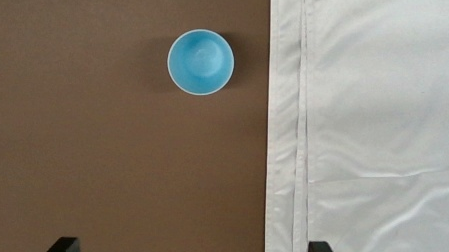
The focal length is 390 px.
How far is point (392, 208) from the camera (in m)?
0.571
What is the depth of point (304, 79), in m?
0.533
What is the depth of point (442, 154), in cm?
55.4
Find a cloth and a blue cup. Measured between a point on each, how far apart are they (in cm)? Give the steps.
Cloth: pixel (401, 132), depth: about 54.8 cm
Blue cup: pixel (201, 57), depth: about 52.2 cm
Gap across the image: about 30.0 cm
Depth gap = 54.8 - 52.2 = 2.6 cm
Distance = sqrt(gap across the image^2 + depth gap^2) = sqrt(30.0^2 + 2.6^2) = 30.1 cm
